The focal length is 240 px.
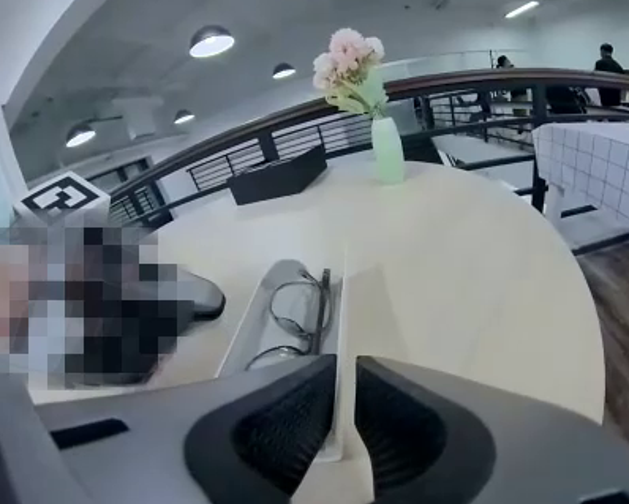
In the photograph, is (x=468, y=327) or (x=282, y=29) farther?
(x=282, y=29)

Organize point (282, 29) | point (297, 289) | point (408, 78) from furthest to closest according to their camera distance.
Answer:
point (282, 29) → point (408, 78) → point (297, 289)

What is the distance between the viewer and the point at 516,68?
0.635m

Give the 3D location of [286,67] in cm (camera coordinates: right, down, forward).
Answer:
(-67.5, -385.1, 425.3)

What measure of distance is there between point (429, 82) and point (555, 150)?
0.551 meters

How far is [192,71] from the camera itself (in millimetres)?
3948

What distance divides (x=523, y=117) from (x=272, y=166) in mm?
1113

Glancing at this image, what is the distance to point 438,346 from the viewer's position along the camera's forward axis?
141mm

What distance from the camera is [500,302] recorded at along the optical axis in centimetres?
14.8

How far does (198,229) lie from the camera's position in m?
0.576

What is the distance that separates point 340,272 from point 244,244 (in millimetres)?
212

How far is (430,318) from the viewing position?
163 mm

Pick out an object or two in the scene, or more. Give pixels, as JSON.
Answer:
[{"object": "glasses", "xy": [293, 308]}]

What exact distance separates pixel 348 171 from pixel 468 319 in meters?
0.545

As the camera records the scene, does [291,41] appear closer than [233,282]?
No

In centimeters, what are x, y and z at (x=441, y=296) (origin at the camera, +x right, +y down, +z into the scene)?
(10.3, 3.7, 17.6)

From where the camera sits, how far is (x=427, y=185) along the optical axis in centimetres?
38.2

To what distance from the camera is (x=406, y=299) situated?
0.613ft
